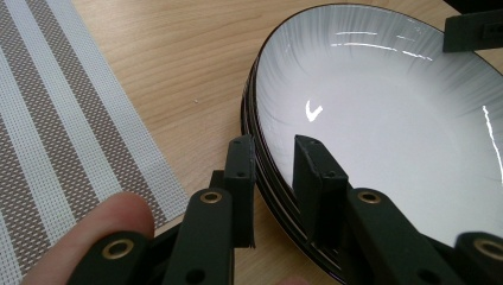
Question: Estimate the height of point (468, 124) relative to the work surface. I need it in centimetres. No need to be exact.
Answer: 3 cm

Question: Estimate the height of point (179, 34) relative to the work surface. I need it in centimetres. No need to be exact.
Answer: 0 cm

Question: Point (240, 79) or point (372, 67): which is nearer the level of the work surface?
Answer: Point (240, 79)

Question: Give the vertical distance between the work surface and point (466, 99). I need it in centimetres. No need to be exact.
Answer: 4 cm

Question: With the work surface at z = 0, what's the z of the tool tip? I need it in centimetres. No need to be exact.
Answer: 4 cm

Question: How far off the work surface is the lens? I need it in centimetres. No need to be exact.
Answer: 14 cm

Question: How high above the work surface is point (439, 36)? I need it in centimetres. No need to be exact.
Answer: 6 cm

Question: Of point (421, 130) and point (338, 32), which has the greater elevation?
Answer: Point (338, 32)

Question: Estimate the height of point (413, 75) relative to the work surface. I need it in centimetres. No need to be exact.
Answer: 3 cm

